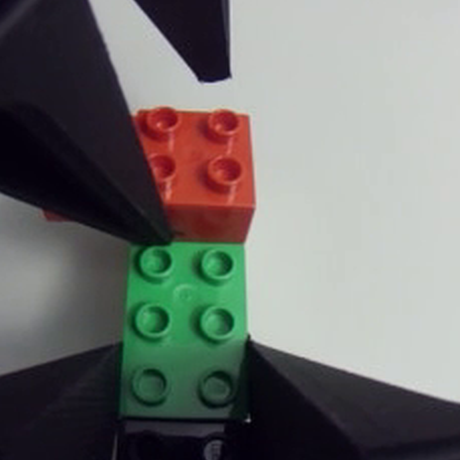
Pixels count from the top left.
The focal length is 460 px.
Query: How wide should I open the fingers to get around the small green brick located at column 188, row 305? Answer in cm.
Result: I'd say 3.2 cm.
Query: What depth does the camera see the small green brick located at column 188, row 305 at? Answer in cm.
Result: About 12.2 cm from the camera.
